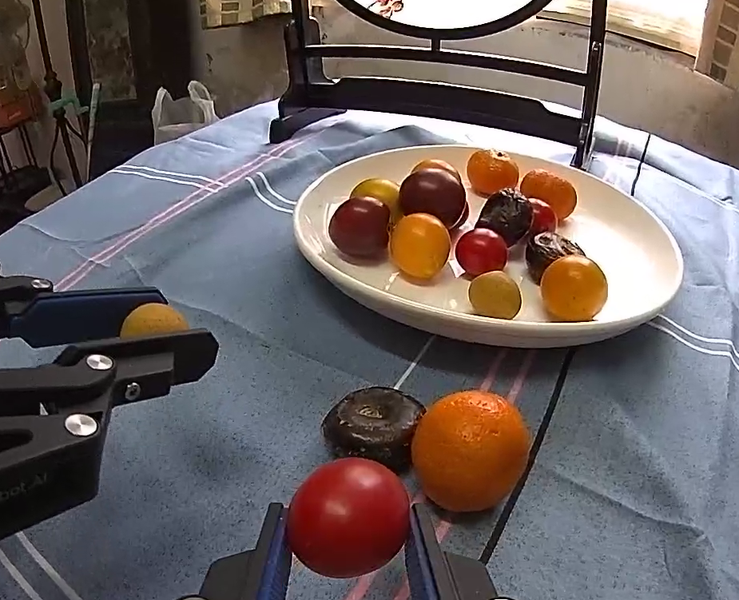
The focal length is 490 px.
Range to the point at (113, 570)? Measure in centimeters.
15.0 cm

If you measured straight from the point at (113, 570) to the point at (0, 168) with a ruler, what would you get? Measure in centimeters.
355.9 cm

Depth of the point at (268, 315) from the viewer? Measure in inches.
11.0 in

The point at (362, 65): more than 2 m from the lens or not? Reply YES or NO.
NO

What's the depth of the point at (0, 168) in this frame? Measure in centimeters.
257.3 cm

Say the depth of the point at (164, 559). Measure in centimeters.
15.6 cm

